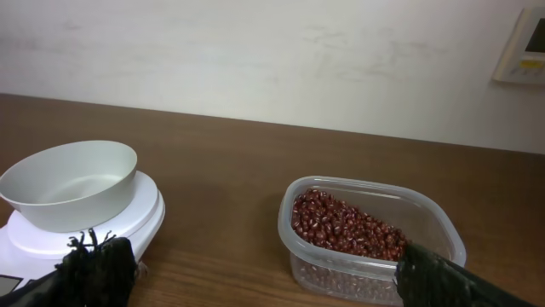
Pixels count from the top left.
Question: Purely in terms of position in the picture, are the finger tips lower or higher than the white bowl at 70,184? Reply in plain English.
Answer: The finger tips are lower in the picture.

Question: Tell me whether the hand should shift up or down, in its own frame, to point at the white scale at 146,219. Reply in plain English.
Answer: In the gripper frame, pointing straight at the white scale at 146,219 requires the gripper to move down.

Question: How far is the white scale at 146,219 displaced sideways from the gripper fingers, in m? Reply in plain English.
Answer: Measured left/right from the fingertips, the white scale at 146,219 sits 0.135 metres to the left.

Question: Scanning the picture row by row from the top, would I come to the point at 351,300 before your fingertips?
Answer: No.

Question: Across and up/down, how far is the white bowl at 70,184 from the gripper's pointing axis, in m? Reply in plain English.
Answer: In the gripper's frame, pointing the fingers straight at the white bowl at 70,184 calls for a shift of 0.239 metres to the left and 0.098 metres down.

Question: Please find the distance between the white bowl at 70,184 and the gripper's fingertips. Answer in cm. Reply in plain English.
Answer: The separation between the fingertips and the white bowl at 70,184 measures 33.0 centimetres.

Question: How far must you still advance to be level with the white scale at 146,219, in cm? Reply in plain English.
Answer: To be level with the white scale at 146,219, the gripper must still advance 16.9 centimetres.

